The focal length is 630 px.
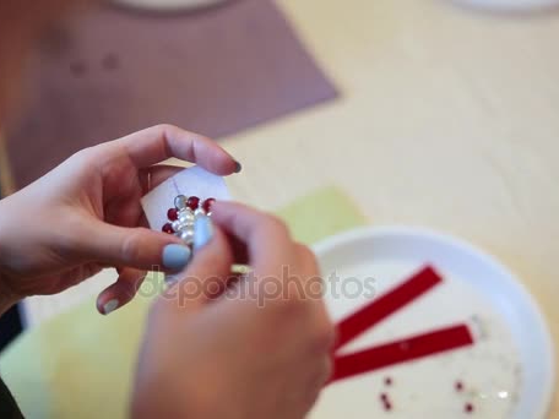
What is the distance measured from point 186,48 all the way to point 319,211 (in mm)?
327

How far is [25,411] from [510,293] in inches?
17.3

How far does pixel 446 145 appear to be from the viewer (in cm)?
72

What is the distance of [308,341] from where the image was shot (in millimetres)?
364

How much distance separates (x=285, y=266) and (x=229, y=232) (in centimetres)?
6

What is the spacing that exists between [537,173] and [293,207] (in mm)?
260

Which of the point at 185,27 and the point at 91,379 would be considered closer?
the point at 91,379

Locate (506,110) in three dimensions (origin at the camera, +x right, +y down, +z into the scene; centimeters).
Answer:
(26, -11, 74)

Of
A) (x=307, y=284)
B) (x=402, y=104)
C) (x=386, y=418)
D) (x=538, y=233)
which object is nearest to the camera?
(x=307, y=284)

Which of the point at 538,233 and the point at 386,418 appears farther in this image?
the point at 538,233

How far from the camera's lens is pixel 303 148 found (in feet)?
2.38

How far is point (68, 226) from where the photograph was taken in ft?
1.41

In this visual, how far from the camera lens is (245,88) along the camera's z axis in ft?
2.59

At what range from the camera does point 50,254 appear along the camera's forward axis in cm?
45

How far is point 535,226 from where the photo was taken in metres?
0.63

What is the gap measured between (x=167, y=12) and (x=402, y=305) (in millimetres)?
548

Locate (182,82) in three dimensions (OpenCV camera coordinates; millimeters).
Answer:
(-123, -161, 795)

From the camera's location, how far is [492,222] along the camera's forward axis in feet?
2.11

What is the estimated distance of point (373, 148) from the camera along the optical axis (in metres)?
0.72

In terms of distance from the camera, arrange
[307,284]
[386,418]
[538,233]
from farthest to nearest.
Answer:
1. [538,233]
2. [386,418]
3. [307,284]

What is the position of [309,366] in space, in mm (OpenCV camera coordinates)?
(18, 93, 373)

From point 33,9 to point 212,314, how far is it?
18cm

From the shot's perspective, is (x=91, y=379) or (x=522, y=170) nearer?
(x=91, y=379)
